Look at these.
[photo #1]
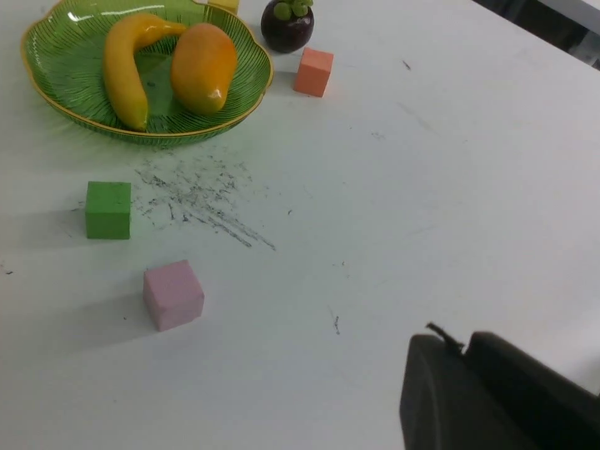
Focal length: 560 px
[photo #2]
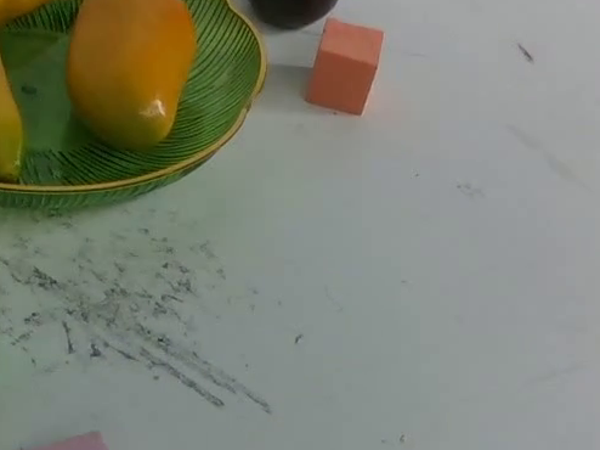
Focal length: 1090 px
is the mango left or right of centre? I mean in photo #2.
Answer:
left
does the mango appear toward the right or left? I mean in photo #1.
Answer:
left
